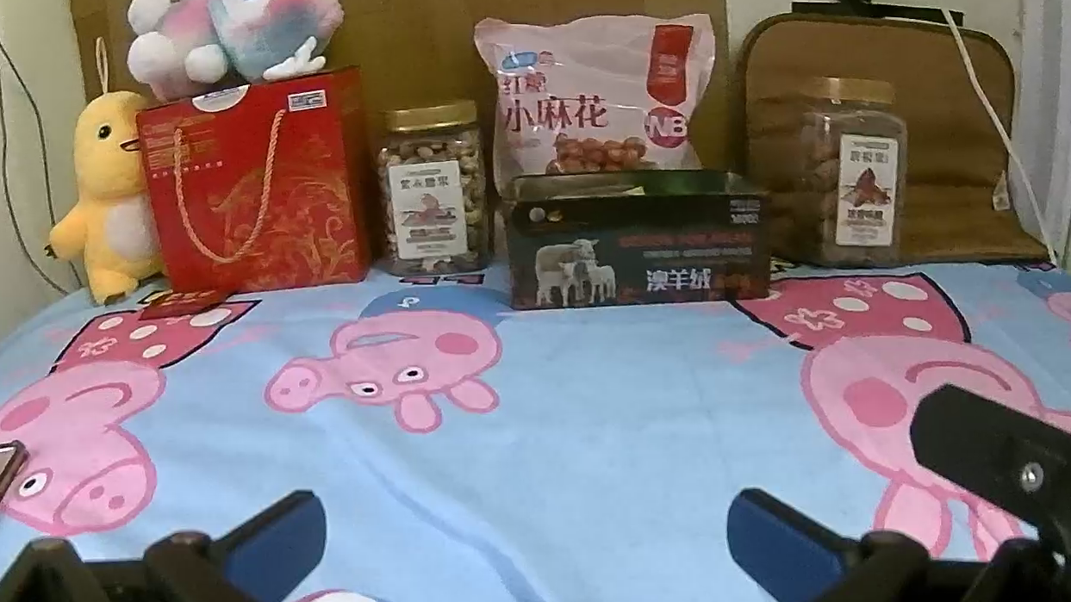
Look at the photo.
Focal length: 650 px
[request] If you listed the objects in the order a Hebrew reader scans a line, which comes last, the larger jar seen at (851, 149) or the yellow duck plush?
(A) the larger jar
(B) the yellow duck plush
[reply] (B)
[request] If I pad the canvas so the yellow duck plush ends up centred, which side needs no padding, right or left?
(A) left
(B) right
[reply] (B)
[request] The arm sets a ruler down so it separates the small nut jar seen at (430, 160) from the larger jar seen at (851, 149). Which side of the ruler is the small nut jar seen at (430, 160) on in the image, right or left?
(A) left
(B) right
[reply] (A)
